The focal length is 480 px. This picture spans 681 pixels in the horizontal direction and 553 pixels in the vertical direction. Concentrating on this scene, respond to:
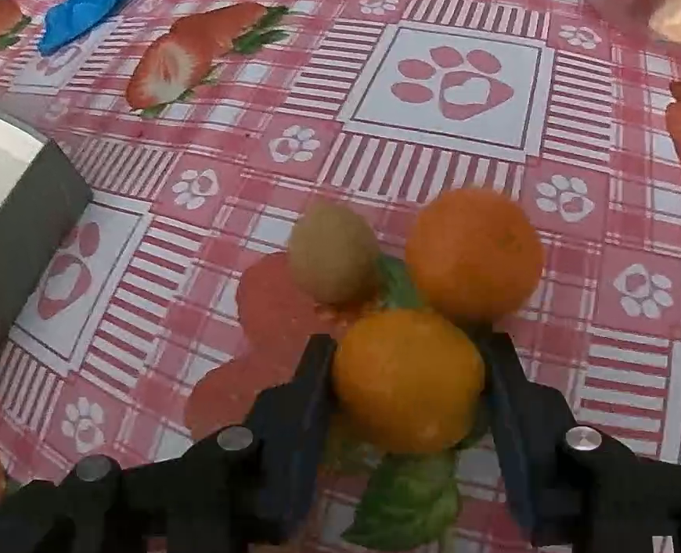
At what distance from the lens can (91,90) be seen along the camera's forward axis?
0.222 meters

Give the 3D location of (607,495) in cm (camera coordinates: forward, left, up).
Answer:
(6.2, -4.0, -3.6)

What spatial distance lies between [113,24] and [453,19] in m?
0.213

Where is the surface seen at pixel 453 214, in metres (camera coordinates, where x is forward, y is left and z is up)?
(0.114, -0.027, 0.015)

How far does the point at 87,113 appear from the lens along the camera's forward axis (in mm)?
213

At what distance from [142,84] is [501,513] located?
0.233m

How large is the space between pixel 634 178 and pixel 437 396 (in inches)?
4.20

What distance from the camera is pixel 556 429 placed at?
8.2 centimetres

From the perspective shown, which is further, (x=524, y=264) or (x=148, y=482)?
(x=524, y=264)

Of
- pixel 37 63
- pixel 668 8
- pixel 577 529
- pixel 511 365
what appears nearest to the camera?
pixel 577 529

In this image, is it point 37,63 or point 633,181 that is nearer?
point 633,181

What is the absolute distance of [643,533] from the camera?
5.3 cm

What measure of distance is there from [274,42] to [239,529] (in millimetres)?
202

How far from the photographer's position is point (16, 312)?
16.4 cm

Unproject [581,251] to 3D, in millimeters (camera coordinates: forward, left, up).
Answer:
(133, -73, 6)

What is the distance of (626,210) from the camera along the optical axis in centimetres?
13.6

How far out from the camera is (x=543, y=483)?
7.1cm

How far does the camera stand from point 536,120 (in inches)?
6.22

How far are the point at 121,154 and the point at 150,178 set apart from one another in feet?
0.089

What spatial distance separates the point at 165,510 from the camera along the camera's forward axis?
0.072 metres

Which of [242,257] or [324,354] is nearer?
[324,354]

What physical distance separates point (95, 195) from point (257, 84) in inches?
3.31

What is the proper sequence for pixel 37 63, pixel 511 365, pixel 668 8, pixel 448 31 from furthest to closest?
1. pixel 37 63
2. pixel 448 31
3. pixel 668 8
4. pixel 511 365
